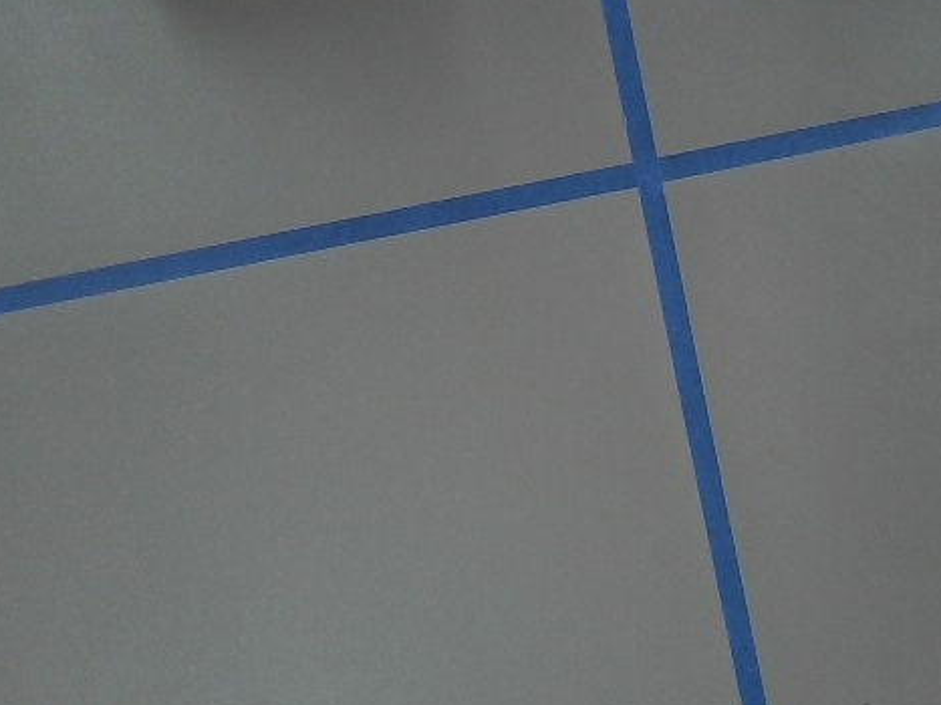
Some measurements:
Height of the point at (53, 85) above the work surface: 0.0 cm.
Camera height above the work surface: 37.3 cm.
